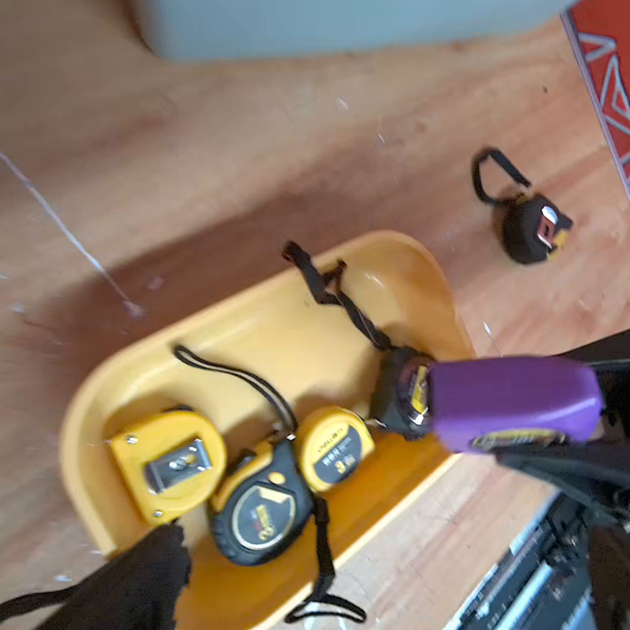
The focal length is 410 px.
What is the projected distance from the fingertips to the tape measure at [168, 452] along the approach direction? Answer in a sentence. The gripper's remaining advance to be level with the tape measure at [168, 452] is 4.6 inches.
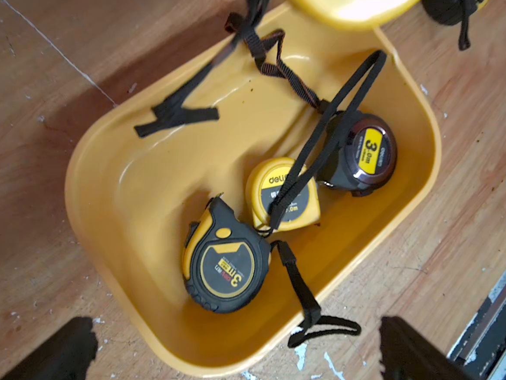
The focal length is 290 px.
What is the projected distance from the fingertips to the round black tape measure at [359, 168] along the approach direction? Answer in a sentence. The gripper's remaining advance to be level with the round black tape measure at [359, 168] is 5.8 inches.
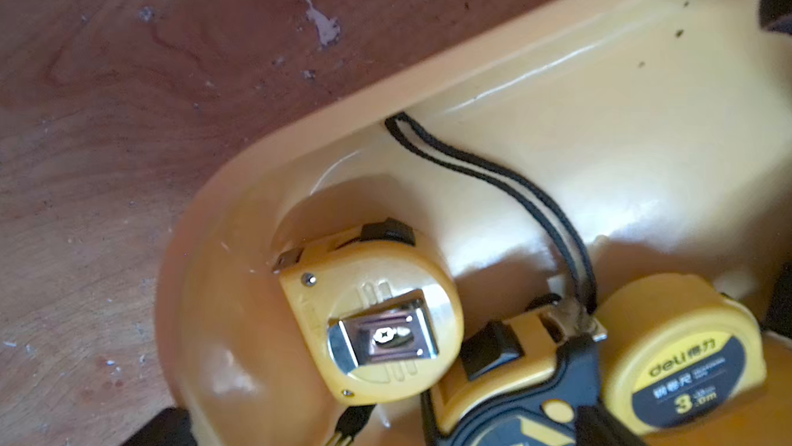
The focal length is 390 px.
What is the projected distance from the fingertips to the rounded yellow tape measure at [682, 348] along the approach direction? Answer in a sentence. The gripper's remaining advance to be level with the rounded yellow tape measure at [682, 348] is 1.2 inches.
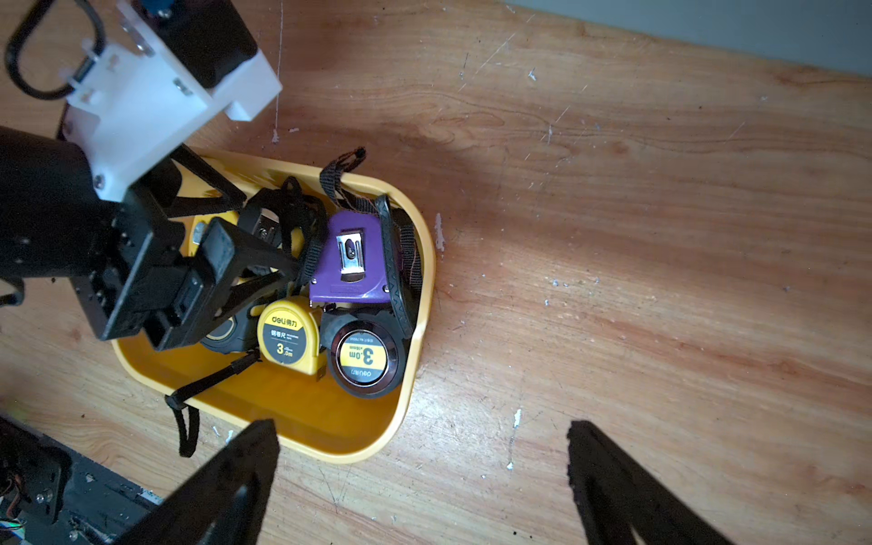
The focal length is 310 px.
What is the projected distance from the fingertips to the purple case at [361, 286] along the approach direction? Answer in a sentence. The gripper's remaining advance to be level with the purple case at [361, 286] is 4.5 inches.
